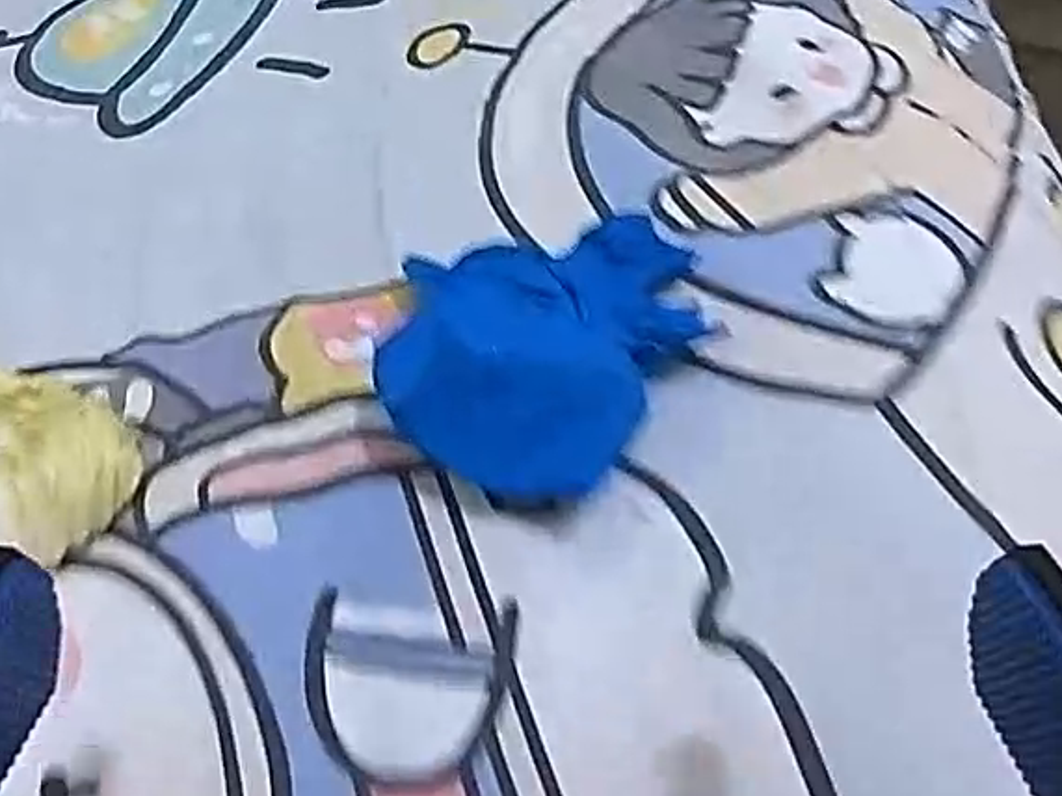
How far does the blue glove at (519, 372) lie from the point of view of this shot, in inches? 9
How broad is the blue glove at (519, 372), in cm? 7
